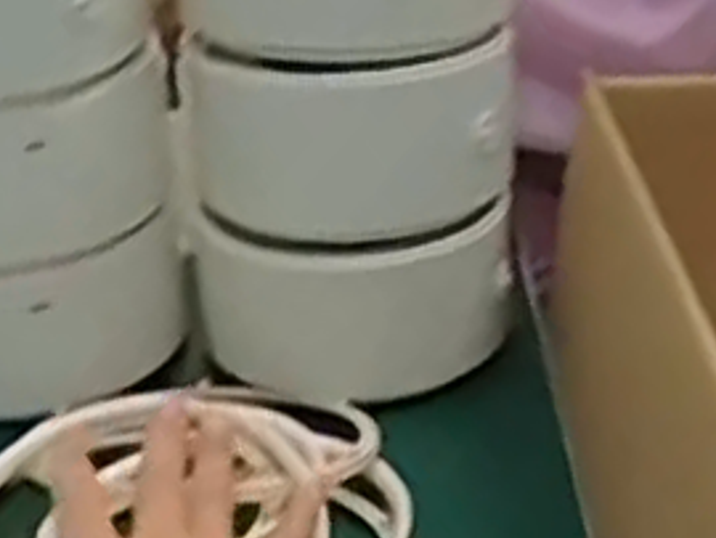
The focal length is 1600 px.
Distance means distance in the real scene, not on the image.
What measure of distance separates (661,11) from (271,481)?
14.38 inches

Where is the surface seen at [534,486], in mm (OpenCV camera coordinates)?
(71, 88, 642)

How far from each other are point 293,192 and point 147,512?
0.624ft

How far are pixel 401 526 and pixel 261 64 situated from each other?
7.66 inches

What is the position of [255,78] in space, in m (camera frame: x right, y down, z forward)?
(-0.041, -0.077, 0.654)

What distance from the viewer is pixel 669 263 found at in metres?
0.515

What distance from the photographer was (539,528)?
615mm

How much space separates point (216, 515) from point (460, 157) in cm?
19.7

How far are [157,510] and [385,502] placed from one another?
4.68 inches

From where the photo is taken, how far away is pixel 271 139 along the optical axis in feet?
2.171

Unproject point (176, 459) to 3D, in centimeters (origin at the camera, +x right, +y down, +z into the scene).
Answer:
(-6.1, 6.5, 54.2)

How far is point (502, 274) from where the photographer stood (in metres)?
0.709

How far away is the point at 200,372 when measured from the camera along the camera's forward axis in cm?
74.0

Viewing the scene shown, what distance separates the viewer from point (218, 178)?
687mm

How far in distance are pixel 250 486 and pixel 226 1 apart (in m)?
0.198

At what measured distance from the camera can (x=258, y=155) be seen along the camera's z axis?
669 mm

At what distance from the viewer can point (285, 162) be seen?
66.5 centimetres

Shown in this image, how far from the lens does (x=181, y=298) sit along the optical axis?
741 millimetres
